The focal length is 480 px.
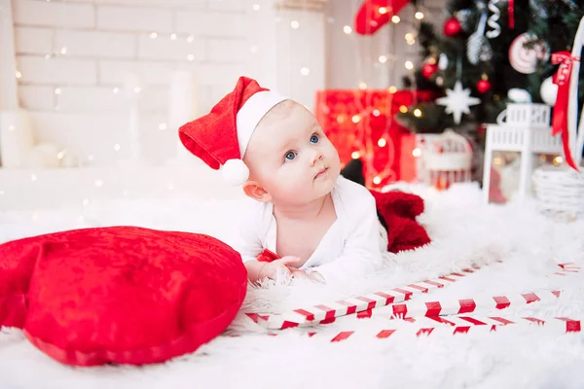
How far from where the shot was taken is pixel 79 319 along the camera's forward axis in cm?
54

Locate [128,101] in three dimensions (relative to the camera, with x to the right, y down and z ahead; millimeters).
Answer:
(-698, -398, 2059)

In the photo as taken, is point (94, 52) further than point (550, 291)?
Yes

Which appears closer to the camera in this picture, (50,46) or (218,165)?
(218,165)

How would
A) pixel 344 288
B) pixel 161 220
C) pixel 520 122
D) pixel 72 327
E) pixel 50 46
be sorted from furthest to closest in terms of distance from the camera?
pixel 50 46
pixel 520 122
pixel 161 220
pixel 344 288
pixel 72 327

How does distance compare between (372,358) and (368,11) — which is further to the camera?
(368,11)

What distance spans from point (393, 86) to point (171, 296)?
2.08 meters

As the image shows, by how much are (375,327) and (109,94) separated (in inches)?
69.5

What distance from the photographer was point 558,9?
156cm

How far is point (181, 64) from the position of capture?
214 cm

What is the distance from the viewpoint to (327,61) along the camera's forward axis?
2281 millimetres

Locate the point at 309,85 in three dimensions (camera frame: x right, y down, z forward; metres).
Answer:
(0.08, -0.50, 2.18)

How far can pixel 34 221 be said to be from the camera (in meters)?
1.27

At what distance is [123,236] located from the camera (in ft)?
2.26

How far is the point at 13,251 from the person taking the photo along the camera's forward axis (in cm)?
64

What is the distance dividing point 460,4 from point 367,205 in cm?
146

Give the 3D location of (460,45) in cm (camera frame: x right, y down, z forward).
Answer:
(69, -61, 195)

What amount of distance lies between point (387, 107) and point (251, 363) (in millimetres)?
1748

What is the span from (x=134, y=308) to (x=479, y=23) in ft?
5.98

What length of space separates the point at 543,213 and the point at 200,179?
1232 millimetres

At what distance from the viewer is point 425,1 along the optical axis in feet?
7.88

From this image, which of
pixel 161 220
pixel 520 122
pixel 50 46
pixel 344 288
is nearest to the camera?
pixel 344 288

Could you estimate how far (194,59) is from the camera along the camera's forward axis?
7.04 feet
